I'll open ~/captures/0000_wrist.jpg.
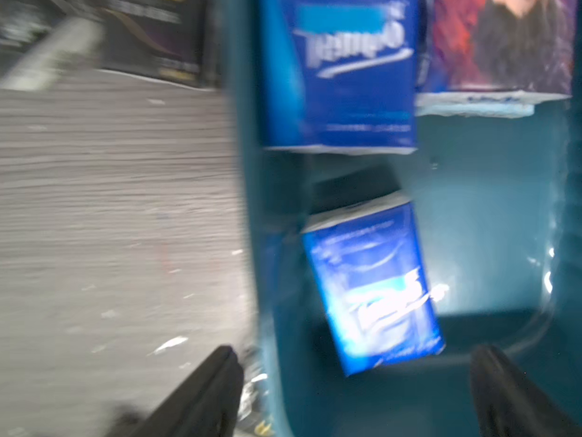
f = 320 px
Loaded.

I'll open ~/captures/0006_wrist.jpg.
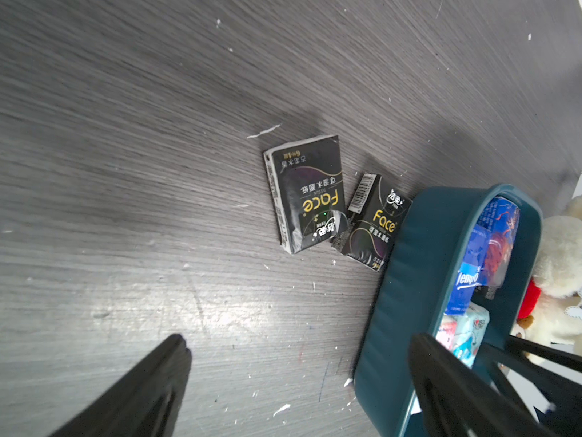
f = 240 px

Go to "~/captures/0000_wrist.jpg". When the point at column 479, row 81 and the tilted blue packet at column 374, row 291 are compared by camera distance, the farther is the tilted blue packet at column 374, row 291.
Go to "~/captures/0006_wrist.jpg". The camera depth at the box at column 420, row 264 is 20 centimeters.
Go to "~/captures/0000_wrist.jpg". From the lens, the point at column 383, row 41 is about 9 centimeters away.
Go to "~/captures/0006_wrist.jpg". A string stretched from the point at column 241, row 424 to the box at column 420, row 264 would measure 18 centimeters.
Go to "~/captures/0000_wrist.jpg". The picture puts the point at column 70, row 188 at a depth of 19 centimeters.
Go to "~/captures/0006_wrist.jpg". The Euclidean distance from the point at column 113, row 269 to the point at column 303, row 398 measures 19 centimeters.
